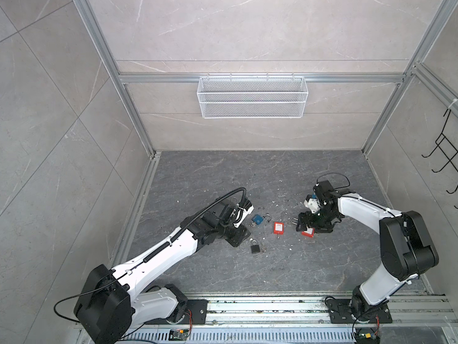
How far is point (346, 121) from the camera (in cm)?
112.4
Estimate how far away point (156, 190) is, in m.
1.072
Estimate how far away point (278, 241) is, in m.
0.910
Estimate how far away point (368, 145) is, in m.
1.225
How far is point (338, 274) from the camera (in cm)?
83.4
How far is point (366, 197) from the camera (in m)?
1.045
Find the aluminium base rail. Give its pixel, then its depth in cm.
(293, 318), 74.5 cm
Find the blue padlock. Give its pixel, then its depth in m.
(258, 218), 0.971 m
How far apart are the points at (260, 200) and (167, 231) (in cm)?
41.9
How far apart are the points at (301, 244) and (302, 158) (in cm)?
47.7
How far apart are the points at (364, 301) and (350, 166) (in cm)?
67.8
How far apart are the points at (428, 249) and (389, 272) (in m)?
0.094
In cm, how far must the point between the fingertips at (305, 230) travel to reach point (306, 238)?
3.4
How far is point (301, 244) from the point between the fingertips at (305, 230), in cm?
5.7
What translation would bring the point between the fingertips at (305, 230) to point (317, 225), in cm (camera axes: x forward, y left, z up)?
-9.3, -2.1, 4.2
